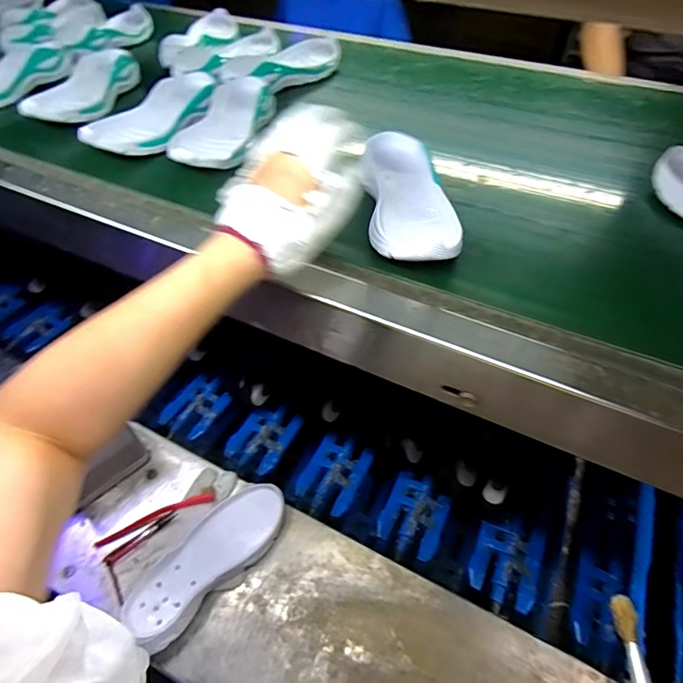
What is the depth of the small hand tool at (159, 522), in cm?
64.3
